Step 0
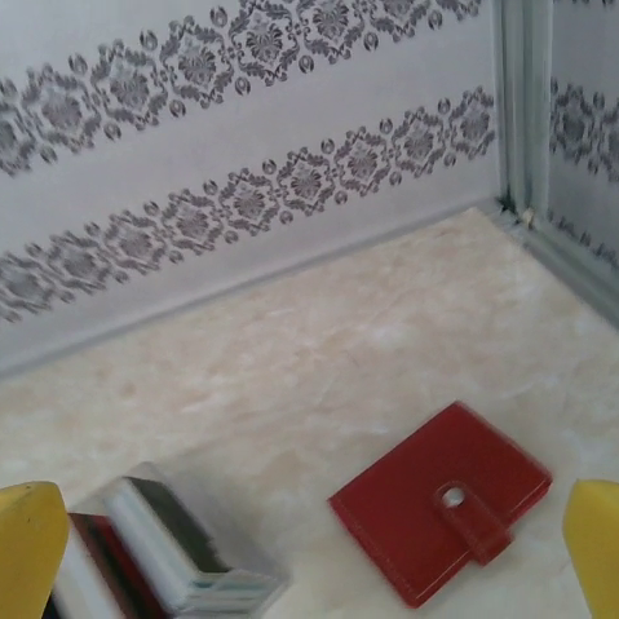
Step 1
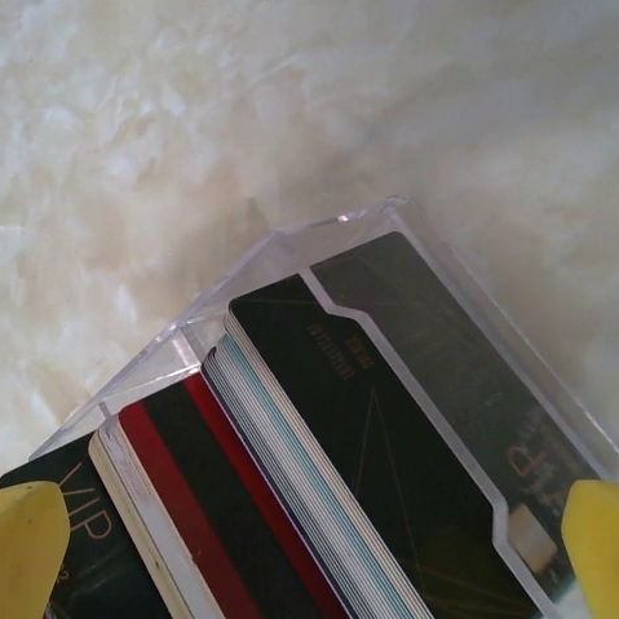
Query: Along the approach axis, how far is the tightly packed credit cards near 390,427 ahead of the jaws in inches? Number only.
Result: 0.6
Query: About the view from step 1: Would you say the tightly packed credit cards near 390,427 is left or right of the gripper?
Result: right
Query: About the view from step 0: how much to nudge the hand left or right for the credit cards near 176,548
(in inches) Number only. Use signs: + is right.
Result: -2.7
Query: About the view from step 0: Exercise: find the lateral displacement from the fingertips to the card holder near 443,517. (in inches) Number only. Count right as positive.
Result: 2.8
